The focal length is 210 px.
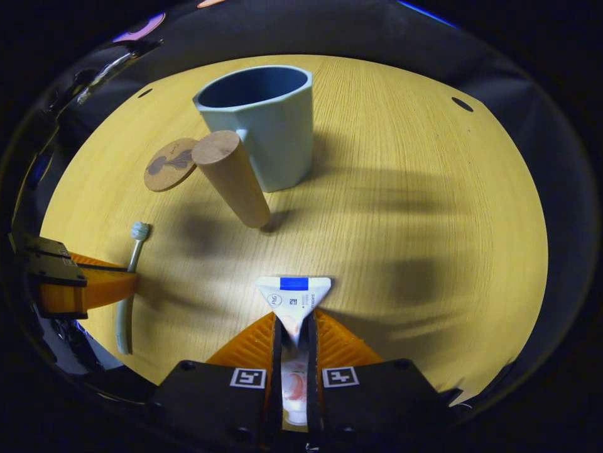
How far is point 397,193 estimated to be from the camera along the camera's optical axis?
15.2 centimetres

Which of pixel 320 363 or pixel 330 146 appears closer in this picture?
pixel 320 363

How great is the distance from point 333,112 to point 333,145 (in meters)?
0.06

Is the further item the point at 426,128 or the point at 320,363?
the point at 426,128

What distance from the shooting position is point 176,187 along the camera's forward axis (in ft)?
0.55

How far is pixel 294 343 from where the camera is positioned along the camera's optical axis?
10.5 centimetres

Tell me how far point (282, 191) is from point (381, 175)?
0.09 m

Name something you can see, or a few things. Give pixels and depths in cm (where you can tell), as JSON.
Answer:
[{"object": "light blue cup", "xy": [264, 123], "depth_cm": 8.5}, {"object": "coaster", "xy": [171, 163], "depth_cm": 17.3}, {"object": "white toothpaste tube", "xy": [294, 299], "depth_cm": 11.9}, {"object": "toothbrush", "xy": [124, 326]}]

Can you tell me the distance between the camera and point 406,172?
159 millimetres

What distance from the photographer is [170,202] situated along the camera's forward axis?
163 millimetres

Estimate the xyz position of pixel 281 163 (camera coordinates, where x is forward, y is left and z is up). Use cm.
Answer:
(12.4, 1.2, 4.6)

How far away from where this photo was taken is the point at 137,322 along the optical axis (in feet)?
0.40

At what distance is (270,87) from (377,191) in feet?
0.41

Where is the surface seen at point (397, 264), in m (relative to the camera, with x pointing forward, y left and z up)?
(0.132, -0.070, -0.031)

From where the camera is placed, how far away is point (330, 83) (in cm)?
22.3

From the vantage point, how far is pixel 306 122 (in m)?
0.10

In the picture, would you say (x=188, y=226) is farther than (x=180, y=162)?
No

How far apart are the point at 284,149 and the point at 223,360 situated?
134mm
